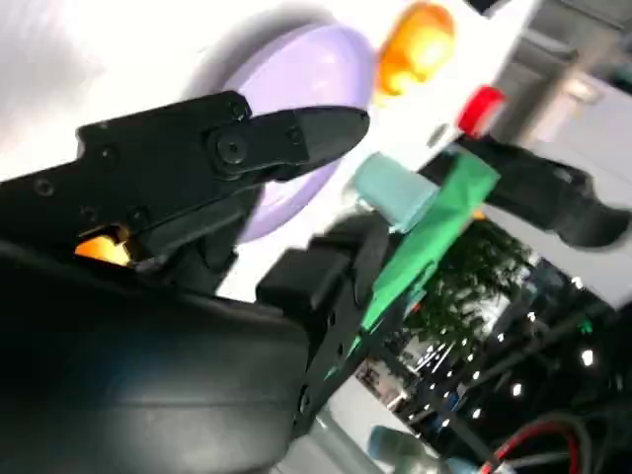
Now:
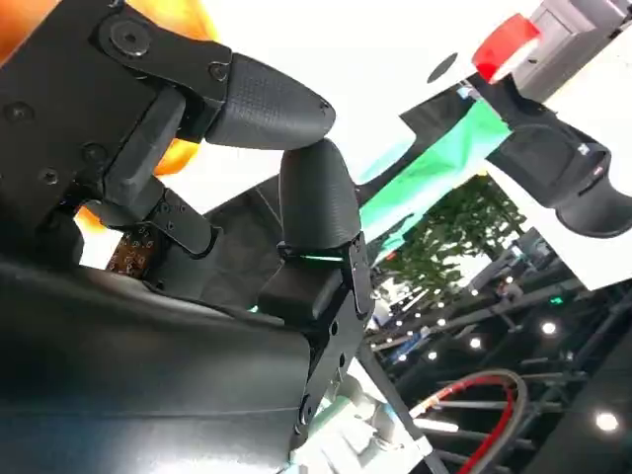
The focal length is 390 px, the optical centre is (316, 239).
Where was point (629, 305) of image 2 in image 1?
out of view
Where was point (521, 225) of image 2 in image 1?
[530, 260]
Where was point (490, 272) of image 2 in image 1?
[511, 313]
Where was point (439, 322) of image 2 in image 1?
[474, 376]
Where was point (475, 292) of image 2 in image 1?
[501, 337]
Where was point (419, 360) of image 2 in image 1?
[464, 423]
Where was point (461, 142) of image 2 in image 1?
[459, 190]
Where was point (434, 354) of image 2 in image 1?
[477, 411]
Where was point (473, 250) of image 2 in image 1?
[489, 294]
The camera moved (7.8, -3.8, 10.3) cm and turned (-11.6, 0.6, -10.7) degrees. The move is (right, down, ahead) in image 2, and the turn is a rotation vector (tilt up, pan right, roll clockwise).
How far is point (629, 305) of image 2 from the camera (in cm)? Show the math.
Match in image 1: out of view, so can't triangulate
Depth ~ 394.8 cm
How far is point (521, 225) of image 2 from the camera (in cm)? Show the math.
Match in image 1: (530, 260)
Lens distortion: small
Without the rotation = (530, 260) rotated by (11.6, -0.6, 10.7) degrees = (524, 220)
Disparity in y = 220 - 225 = -5 px, too small to triangulate
Depth ~ 417.7 cm
